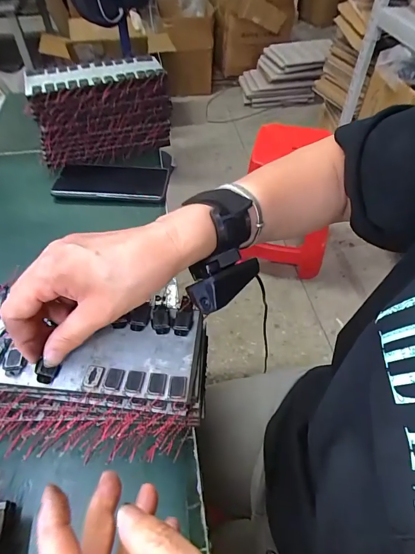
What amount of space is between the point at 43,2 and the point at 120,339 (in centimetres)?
216.4

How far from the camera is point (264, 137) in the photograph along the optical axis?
1148 mm

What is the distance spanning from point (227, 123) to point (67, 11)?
1.016m

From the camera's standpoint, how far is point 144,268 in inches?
9.39

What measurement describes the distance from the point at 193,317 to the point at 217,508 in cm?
30.4

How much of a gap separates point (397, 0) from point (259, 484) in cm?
153.2

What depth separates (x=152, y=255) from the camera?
0.791 ft

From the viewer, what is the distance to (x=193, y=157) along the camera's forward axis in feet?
5.664

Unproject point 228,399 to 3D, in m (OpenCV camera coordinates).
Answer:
(0.030, 0.176, 0.502)

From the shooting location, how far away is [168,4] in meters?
1.966

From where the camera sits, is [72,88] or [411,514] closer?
[411,514]

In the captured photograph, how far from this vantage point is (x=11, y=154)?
1.878 feet

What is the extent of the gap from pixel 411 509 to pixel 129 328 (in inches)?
8.65

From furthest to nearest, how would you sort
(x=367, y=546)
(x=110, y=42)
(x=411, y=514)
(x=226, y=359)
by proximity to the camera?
(x=110, y=42) → (x=226, y=359) → (x=367, y=546) → (x=411, y=514)

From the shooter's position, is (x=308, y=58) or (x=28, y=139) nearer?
(x=28, y=139)

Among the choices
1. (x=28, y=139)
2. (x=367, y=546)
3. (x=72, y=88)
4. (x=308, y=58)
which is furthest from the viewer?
(x=308, y=58)

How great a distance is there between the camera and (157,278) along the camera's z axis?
24.3cm

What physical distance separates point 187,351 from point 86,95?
410 millimetres

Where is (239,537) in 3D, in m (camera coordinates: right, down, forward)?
(0.037, 0.307, 0.414)

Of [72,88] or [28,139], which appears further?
[28,139]

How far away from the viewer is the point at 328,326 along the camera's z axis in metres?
1.184

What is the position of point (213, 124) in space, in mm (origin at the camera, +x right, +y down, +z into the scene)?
(33, -829, 1905)

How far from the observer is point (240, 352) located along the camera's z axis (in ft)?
3.722
